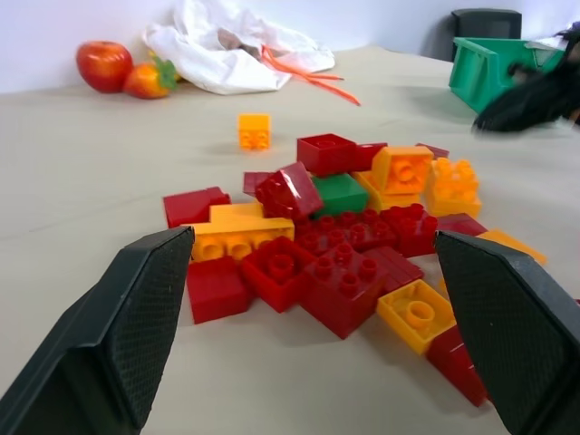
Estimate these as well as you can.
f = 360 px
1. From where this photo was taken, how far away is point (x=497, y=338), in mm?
The camera is 73 millimeters from point (x=497, y=338).
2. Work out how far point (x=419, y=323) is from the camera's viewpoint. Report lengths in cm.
I'd say 17.1 centimeters.
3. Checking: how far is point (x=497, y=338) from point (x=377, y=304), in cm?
Somewhere around 11.4 centimeters.
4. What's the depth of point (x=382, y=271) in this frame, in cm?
Depth: 17.7 centimeters.
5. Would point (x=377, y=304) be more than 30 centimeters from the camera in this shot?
no
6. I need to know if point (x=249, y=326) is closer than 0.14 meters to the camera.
no
